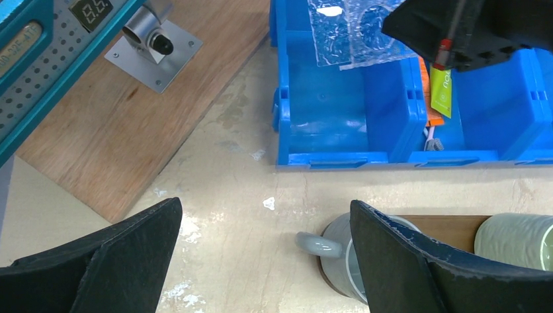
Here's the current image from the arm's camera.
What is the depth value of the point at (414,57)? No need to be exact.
327 millimetres
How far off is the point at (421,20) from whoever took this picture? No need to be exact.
209 millimetres
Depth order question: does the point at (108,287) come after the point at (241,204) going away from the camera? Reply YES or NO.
NO
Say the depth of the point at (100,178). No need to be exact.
367 millimetres
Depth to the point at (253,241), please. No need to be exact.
377 millimetres
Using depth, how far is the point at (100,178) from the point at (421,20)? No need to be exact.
392 millimetres
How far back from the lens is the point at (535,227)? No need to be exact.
304 millimetres
